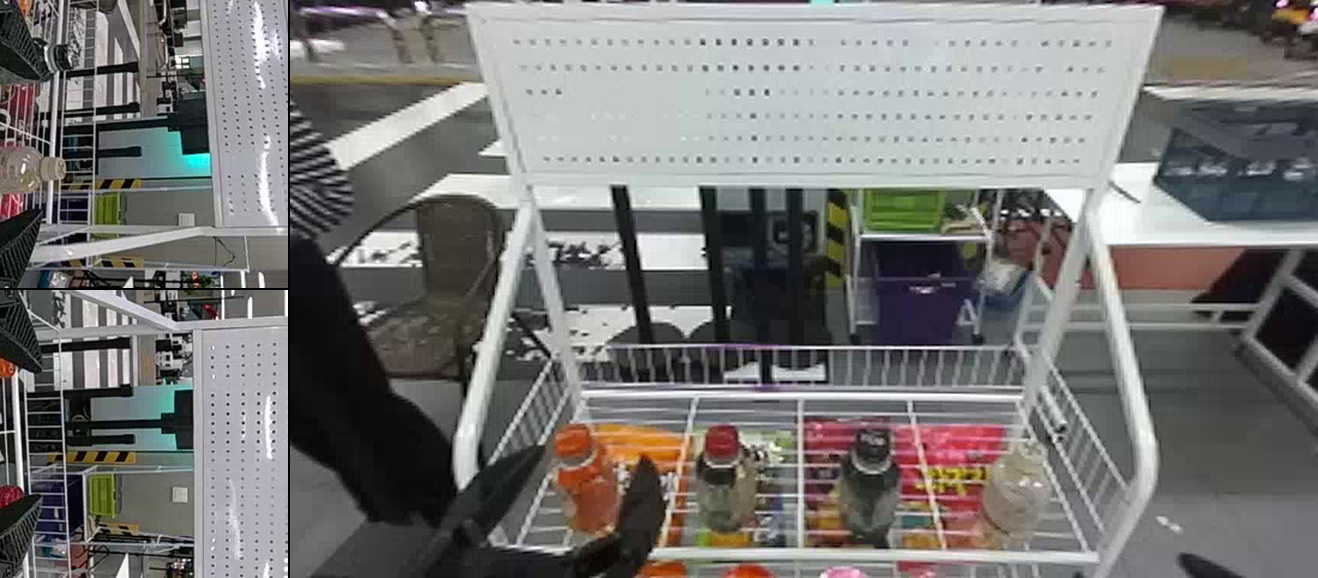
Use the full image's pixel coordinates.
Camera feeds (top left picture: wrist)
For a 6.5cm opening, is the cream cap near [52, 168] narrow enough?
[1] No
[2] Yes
2
